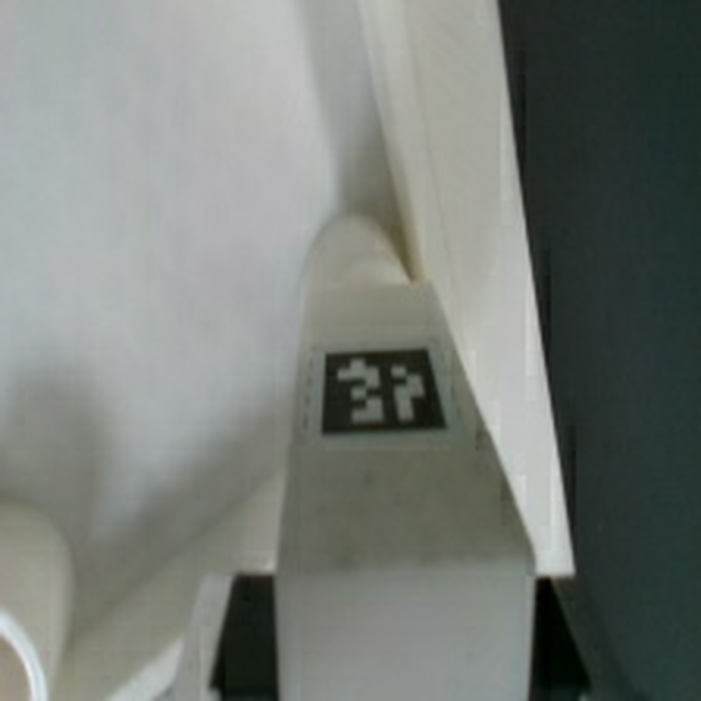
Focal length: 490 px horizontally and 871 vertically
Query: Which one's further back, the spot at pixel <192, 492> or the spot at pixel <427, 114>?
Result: The spot at pixel <192, 492>
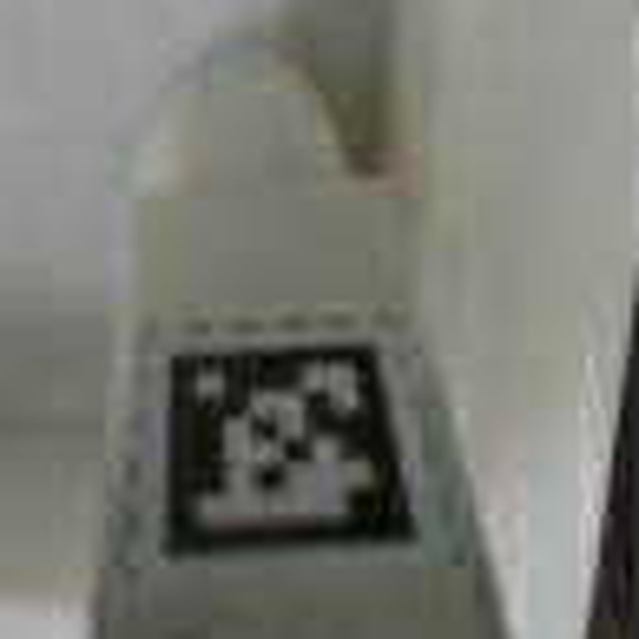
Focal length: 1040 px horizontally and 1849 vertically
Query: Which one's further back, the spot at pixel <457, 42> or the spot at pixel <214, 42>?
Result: The spot at pixel <214, 42>
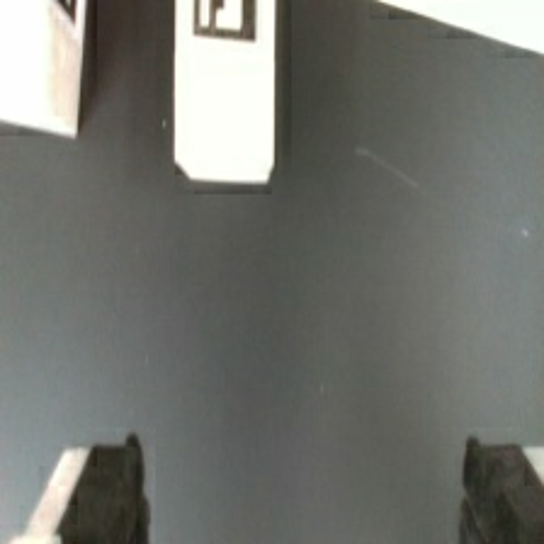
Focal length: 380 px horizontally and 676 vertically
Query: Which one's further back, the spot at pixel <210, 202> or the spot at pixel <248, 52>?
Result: The spot at pixel <210, 202>
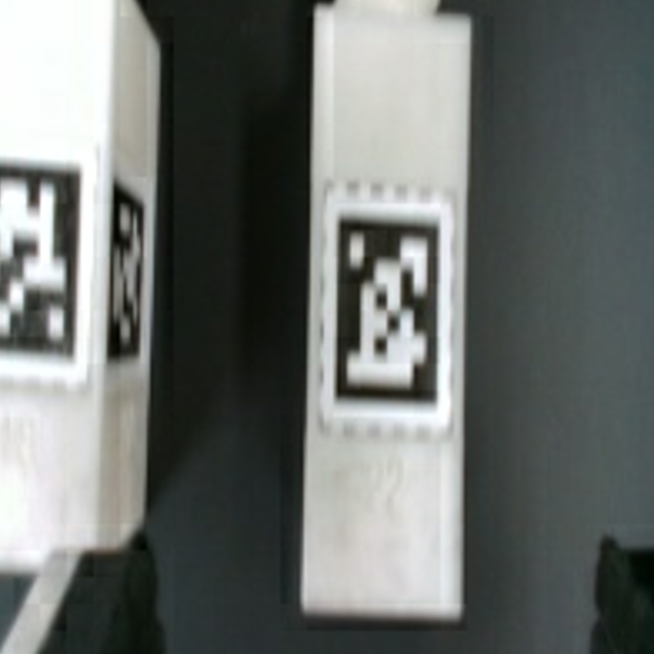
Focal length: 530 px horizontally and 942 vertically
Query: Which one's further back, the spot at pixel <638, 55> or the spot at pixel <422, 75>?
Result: The spot at pixel <638, 55>
